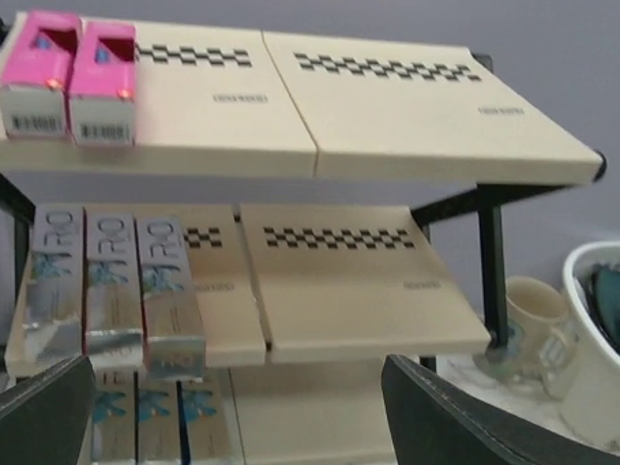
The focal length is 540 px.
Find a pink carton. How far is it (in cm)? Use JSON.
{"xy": [37, 74], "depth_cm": 31.2}
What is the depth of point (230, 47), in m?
0.49
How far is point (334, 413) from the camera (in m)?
0.71
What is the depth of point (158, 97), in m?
0.40
